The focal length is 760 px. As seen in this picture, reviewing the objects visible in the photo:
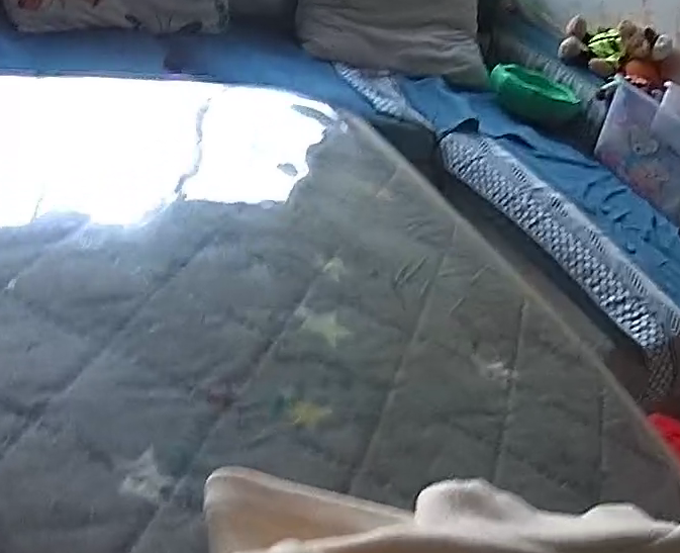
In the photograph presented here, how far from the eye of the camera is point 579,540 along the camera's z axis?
242mm

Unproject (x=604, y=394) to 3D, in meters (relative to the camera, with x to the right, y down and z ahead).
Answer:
(0.145, 0.060, 0.388)

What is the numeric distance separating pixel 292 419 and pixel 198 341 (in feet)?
0.177

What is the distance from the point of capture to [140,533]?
0.219 meters

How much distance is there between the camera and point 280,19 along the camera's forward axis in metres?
2.112

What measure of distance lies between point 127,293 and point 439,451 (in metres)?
0.150

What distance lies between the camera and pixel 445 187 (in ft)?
5.863

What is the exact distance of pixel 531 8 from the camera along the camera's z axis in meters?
2.437

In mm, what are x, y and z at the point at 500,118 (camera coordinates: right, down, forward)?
(439, -443, 2012)

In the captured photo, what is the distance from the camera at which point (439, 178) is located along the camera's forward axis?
179.6 centimetres

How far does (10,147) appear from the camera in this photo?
0.400 m

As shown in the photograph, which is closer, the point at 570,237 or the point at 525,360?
the point at 525,360

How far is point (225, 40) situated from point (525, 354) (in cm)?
169.1

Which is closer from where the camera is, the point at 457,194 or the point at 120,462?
the point at 120,462

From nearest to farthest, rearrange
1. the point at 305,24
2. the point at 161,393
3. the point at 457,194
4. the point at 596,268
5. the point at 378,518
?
the point at 378,518, the point at 161,393, the point at 596,268, the point at 457,194, the point at 305,24

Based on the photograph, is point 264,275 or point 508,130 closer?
point 264,275

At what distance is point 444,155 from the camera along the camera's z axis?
1.771 meters

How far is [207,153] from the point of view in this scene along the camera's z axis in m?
0.467

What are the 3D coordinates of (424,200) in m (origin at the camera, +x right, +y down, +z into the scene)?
(0.058, -0.053, 0.515)

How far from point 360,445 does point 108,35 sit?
162.5 centimetres

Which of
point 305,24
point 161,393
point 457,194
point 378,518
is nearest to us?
point 378,518

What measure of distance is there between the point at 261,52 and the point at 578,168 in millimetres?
862

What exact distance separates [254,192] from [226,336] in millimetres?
142
